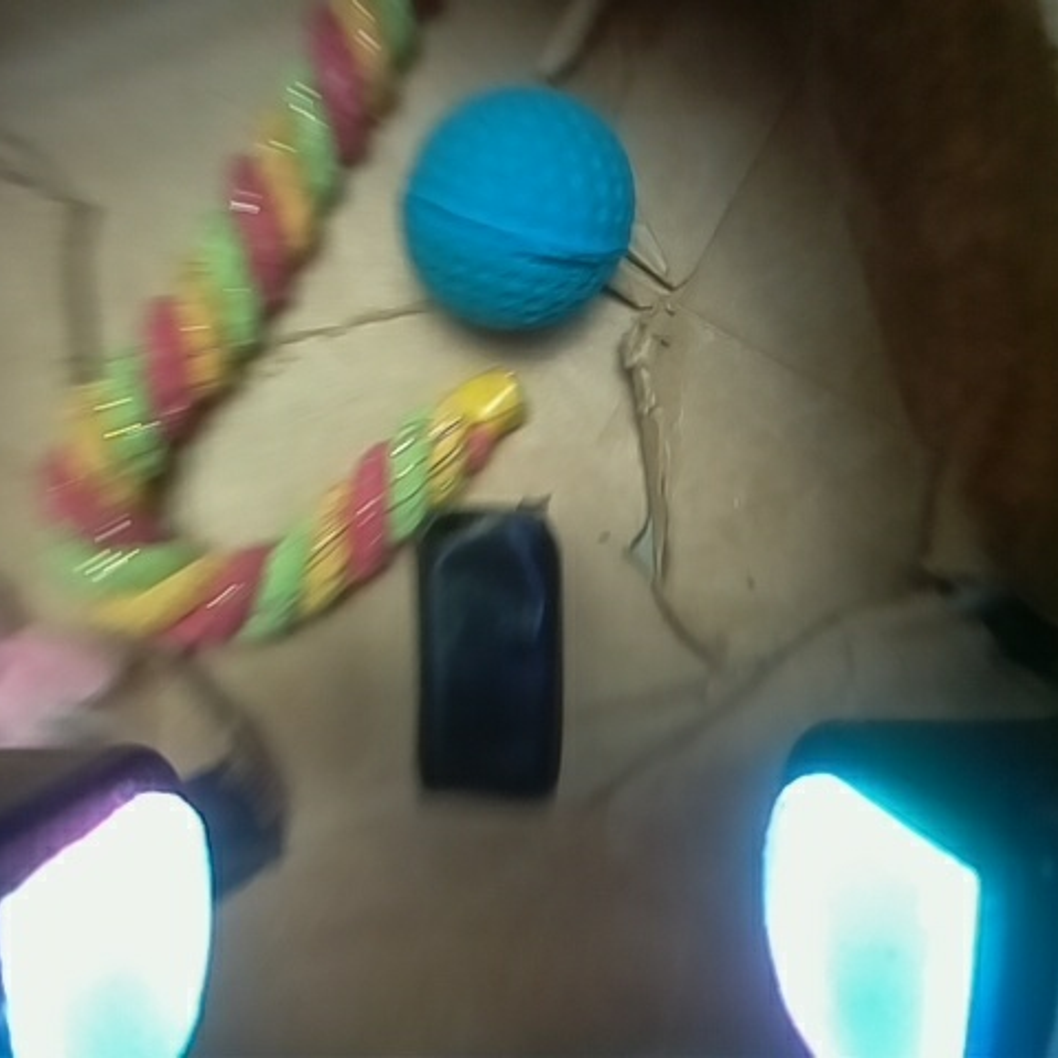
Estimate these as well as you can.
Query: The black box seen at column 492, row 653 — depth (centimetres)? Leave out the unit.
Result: 11.4
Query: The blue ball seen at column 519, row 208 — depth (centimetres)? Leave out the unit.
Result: 11.3
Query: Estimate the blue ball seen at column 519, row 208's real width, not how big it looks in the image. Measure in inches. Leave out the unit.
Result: 1.5
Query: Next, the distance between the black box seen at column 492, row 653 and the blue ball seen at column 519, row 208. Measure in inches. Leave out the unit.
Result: 2.8
